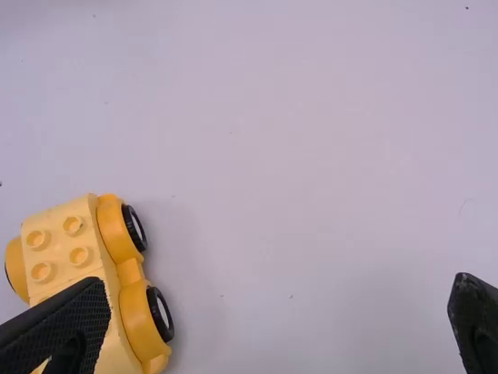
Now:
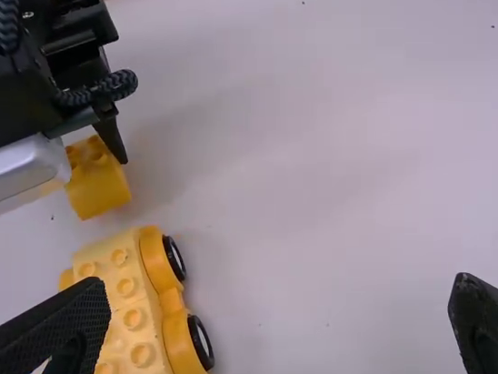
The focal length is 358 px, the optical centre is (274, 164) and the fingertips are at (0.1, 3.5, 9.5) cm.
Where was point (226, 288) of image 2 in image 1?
[189, 260]
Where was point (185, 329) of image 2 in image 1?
[144, 301]
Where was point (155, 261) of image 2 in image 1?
[114, 231]
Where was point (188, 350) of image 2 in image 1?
[146, 322]
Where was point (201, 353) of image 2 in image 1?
[160, 325]
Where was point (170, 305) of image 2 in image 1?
[128, 276]
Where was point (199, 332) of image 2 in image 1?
[159, 304]
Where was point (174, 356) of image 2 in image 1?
[131, 327]
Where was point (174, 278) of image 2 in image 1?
[133, 249]
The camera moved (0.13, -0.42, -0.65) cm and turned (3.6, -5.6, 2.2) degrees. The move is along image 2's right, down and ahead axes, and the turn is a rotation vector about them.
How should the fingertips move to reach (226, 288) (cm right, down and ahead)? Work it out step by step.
In image 1: (189, 260)
Lens distortion: small
Without the rotation = (189, 260) rotated by (-3.6, 5.6, -2.2) degrees = (228, 285)
Disparity in y = 285 - 288 = -3 px, too small to triangulate
Depth by eye ~ 20.4 cm
Right of the camera = (x - centre x) * depth / focal length = (226 - 274) * 20.4 / 358 = -2.7 cm
Down from the camera = (y - centre y) * depth / focal length = (288 - 164) * 20.4 / 358 = 7.1 cm
Offset = (right, down, depth) - fingertips = (-2.7, 7.1, 20.4) - (0.1, 3.5, 9.5) = (-2.8, 3.6, 10.9) cm
Would the fingertips close on that exact spot? no
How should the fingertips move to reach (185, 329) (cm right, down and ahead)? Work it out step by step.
In image 1: (144, 301)
Lens distortion: small
Without the rotation = (144, 301) rotated by (-3.6, 5.6, -2.2) degrees = (185, 327)
Disparity in y = 327 - 329 = -2 px, too small to triangulate
Depth by eye ~ 16.4 cm
Right of the camera = (x - centre x) * depth / focal length = (185 - 274) * 16.4 / 358 = -4.1 cm
Down from the camera = (y - centre y) * depth / focal length = (329 - 164) * 16.4 / 358 = 7.6 cm
Offset = (right, down, depth) - fingertips = (-4.1, 7.6, 16.4) - (0.1, 3.5, 9.5) = (-4.2, 4.1, 6.9) cm
Would the fingertips close on that exact spot? no
